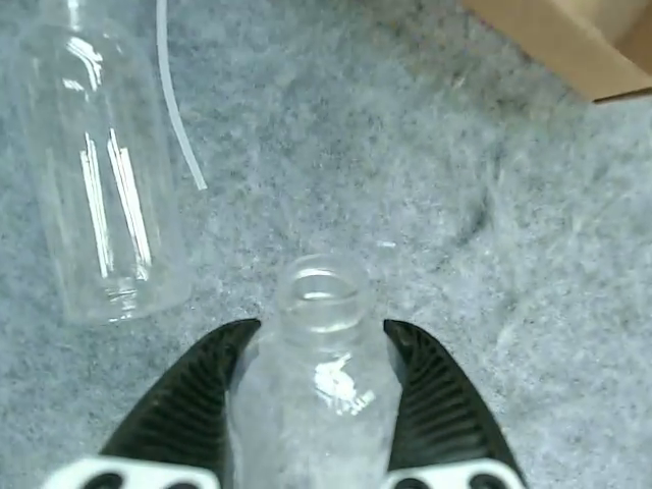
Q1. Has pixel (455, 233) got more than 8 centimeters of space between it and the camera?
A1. yep

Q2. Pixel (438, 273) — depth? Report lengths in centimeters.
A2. 18

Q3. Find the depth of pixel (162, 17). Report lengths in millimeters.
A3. 164

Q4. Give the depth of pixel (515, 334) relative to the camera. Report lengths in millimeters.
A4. 187

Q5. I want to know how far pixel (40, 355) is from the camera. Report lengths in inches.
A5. 7

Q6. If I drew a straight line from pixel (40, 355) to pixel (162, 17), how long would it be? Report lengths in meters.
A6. 0.14

